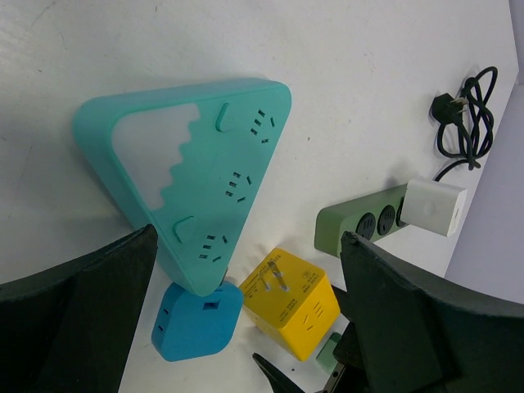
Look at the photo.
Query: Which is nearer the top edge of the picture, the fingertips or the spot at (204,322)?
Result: The fingertips
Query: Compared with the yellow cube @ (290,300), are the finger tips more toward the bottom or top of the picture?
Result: Top
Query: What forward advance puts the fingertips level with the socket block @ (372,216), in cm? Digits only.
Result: 12.3
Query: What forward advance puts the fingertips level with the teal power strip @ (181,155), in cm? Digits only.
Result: 3.7
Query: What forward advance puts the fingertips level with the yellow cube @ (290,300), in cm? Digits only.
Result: 1.7
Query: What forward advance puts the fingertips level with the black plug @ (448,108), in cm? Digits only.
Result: 29.1
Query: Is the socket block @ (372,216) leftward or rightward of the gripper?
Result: right
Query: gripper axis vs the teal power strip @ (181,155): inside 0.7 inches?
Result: No
